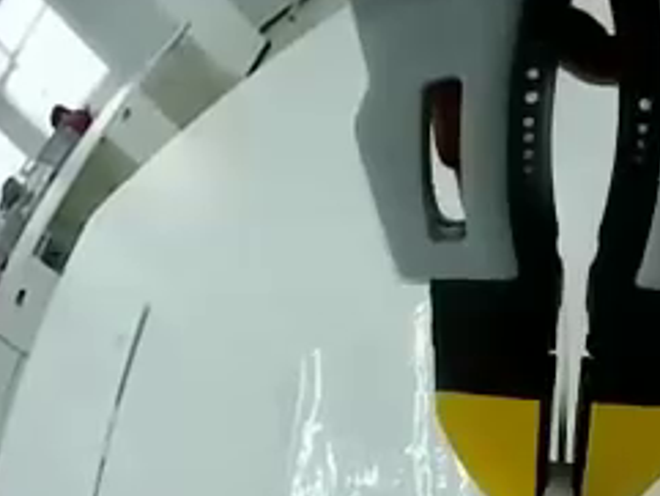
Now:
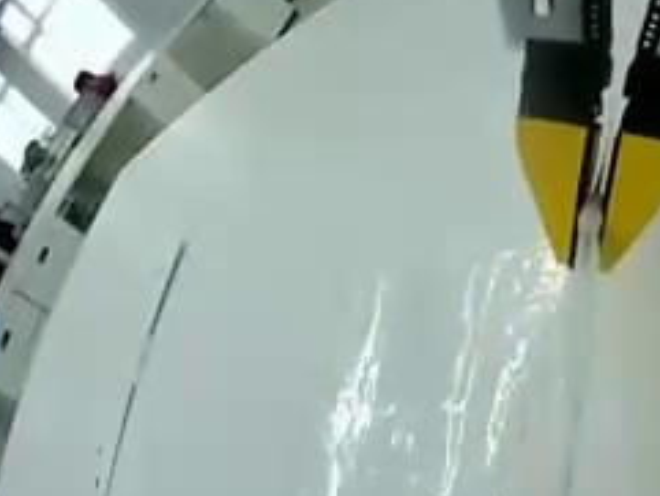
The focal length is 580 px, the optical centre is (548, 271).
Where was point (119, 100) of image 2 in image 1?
[93, 136]
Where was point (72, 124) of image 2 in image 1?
[48, 160]
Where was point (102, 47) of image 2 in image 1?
[77, 82]
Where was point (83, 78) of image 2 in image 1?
[58, 112]
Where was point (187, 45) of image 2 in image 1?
[160, 80]
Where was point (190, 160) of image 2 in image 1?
[158, 202]
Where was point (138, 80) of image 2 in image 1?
[112, 116]
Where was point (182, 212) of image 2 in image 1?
[149, 257]
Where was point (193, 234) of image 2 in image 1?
[159, 280]
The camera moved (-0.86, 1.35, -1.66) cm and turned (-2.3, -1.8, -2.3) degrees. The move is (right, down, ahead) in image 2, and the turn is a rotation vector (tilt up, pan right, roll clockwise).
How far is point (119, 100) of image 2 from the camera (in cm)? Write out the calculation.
In image 1: (93, 136)
Lens distortion: too large to triangulate
Depth ≈ 220.8 cm
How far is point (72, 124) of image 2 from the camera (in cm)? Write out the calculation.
In image 1: (48, 160)
Lens distortion: too large to triangulate
Depth ≈ 290.8 cm
